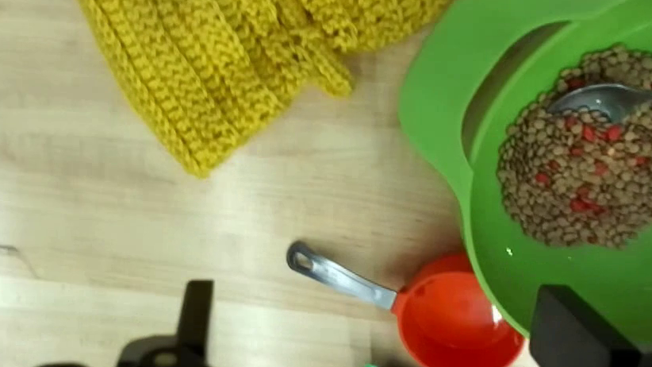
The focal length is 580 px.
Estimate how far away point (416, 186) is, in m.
0.360
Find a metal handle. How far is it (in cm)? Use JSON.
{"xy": [306, 262], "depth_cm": 38.4}
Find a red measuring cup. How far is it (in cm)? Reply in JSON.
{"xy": [458, 338], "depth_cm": 37.5}
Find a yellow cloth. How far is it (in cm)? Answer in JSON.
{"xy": [222, 29], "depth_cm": 29.8}
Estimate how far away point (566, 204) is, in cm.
33.8
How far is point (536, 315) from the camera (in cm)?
16.1
